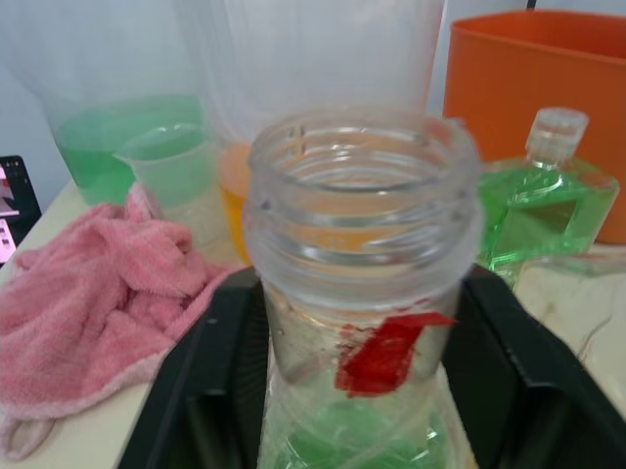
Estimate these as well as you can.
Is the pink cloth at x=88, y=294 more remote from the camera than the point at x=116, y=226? no
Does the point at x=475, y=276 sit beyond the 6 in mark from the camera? no
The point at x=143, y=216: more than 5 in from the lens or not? yes
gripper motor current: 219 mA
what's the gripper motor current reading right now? the gripper motor current is 219 mA.
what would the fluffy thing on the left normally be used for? wiping or drying things
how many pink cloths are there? just one
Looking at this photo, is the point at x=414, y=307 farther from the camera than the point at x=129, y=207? no
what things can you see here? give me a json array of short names ["clear bottle with a red mark", "pink cloth", "small bottle of green liquid", "orange container", "large clear container with green liquid", "clear container with orange liquid", "small clear cup", "black gripper fingers"]
